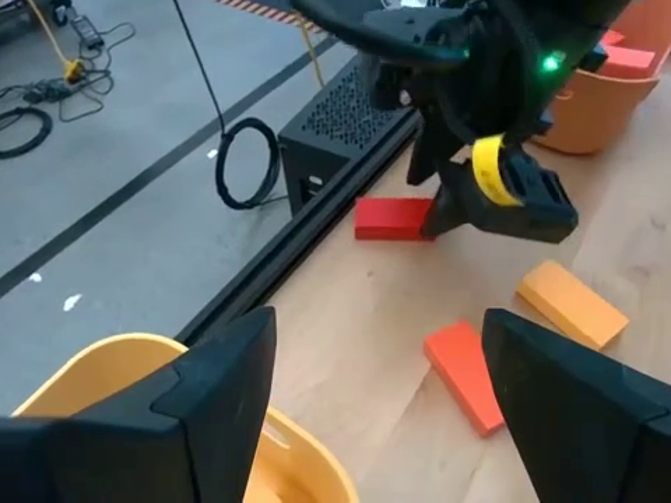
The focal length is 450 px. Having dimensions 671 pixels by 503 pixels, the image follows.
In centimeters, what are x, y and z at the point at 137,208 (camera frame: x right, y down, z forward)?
(-67.0, -14.4, 153.8)

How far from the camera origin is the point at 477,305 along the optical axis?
0.966ft

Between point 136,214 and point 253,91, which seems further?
point 253,91

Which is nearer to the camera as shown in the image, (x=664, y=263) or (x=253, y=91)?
(x=664, y=263)

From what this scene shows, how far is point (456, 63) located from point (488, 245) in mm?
148

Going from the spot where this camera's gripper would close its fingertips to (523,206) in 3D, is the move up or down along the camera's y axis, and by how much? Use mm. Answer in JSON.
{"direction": "up", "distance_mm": 41}

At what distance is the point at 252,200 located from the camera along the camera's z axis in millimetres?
1441

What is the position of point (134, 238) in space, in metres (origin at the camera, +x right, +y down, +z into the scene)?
(-0.641, -0.042, 1.451)

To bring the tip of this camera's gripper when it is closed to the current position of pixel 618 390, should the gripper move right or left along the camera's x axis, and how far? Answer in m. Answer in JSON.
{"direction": "right", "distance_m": 0.031}

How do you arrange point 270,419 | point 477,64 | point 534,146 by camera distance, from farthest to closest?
point 534,146
point 477,64
point 270,419

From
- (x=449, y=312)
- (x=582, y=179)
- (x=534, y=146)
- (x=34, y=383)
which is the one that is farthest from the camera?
(x=34, y=383)

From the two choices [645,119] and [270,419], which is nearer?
[270,419]

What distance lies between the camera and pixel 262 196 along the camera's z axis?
4.754 ft

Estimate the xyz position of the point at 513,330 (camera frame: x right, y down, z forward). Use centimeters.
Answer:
(3.6, 1.6, 9.1)

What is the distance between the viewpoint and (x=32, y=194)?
1609mm

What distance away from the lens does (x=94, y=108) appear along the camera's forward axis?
1.93 metres

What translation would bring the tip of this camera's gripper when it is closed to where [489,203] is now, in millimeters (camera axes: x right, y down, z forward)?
(61, -43, 101)

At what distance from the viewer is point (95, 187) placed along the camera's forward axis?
1.62m

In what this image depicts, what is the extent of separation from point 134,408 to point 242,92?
6.729 feet

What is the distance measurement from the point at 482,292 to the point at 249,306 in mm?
154

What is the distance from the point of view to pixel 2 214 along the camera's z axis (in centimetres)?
155.8

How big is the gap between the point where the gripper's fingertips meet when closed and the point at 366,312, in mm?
186

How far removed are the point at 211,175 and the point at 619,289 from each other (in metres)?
1.49

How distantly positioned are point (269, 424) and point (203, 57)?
228.1cm

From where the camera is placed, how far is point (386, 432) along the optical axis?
247 millimetres

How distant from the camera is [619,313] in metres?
0.27

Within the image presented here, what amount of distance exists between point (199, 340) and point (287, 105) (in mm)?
1744
